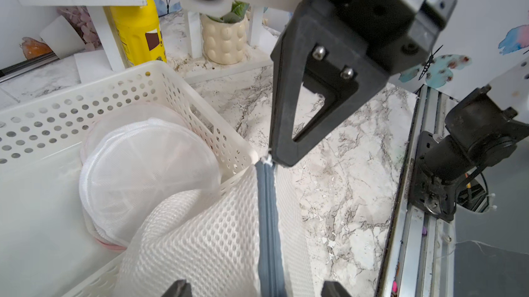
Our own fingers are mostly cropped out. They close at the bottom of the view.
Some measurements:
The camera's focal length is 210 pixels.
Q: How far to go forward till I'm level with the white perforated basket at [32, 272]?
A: 10.4 cm
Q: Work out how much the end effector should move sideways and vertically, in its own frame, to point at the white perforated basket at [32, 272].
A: left 25.3 cm, down 11.7 cm
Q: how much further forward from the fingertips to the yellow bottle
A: 35.7 cm
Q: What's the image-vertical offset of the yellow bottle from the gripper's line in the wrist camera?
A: up 13.4 cm
